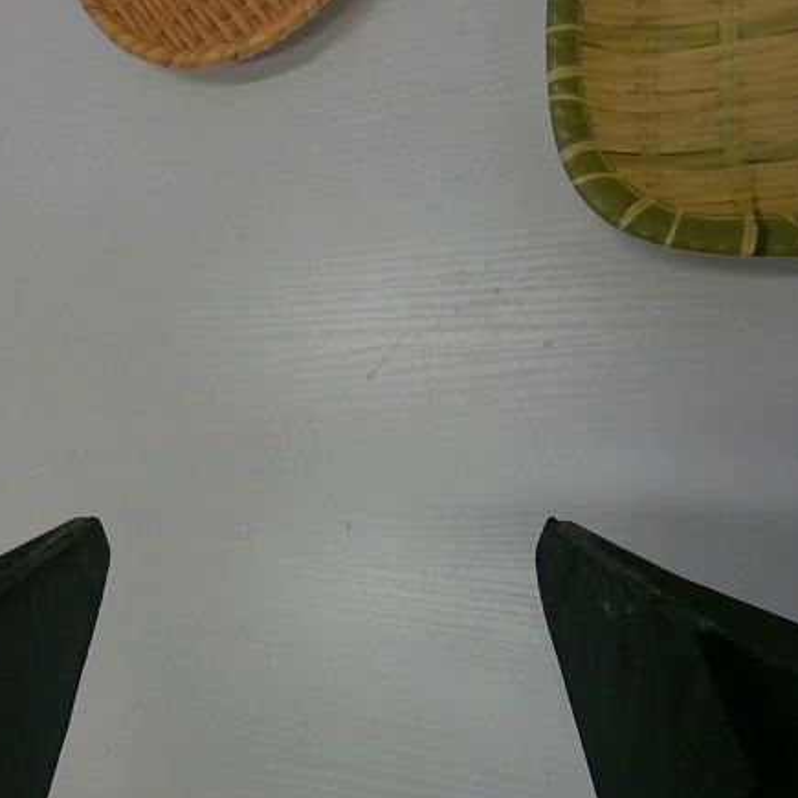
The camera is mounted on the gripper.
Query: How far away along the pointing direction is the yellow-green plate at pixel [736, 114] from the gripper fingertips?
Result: ~6.0 in
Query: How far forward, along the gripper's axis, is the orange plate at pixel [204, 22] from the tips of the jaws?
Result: ~10.3 in
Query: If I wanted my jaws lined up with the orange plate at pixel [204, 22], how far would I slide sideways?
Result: 2.0 in left
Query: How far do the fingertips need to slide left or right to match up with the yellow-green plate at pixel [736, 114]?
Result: 5.4 in right
